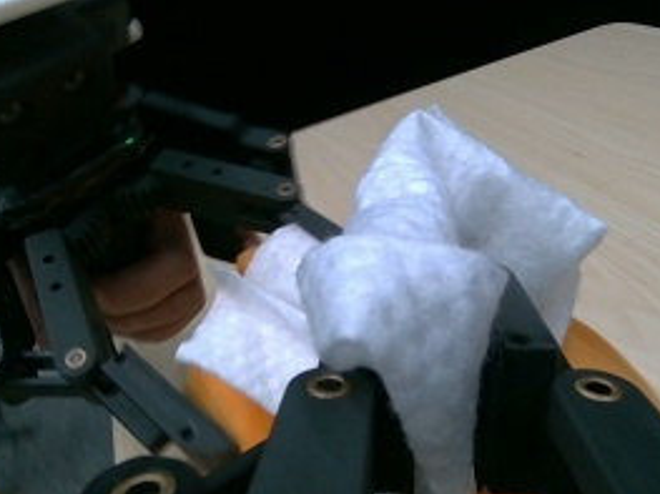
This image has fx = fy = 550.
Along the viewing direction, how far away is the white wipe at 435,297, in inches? It's 2.9in away.
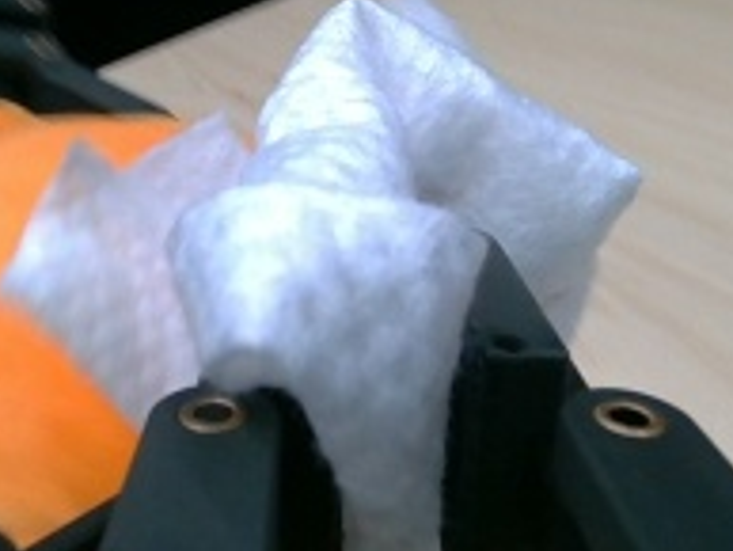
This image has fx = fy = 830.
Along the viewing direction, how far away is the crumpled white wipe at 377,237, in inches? It's 3.0in away.
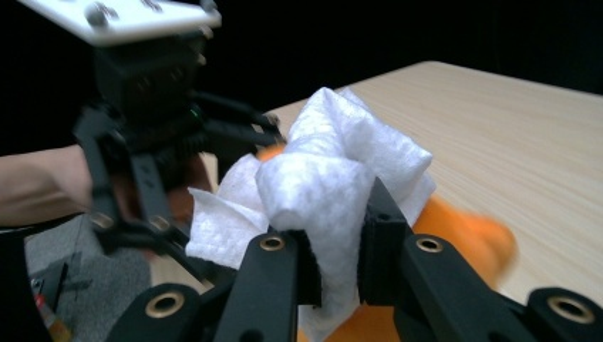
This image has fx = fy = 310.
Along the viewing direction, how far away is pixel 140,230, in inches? It's 5.2in away.
